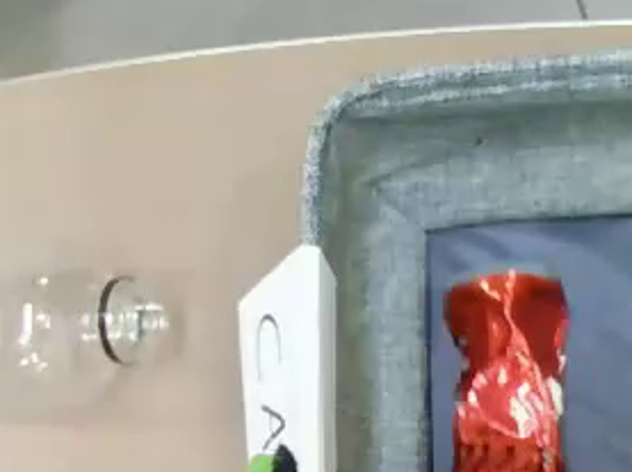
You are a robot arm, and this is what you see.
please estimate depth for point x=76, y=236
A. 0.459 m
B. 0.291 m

A. 0.459 m

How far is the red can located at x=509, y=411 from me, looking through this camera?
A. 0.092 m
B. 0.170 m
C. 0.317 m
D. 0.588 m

C. 0.317 m

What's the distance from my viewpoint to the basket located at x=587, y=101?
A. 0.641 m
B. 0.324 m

B. 0.324 m

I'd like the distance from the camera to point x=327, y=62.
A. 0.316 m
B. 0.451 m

B. 0.451 m

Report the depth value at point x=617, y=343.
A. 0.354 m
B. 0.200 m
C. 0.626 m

A. 0.354 m

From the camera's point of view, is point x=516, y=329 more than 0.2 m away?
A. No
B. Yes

B. Yes

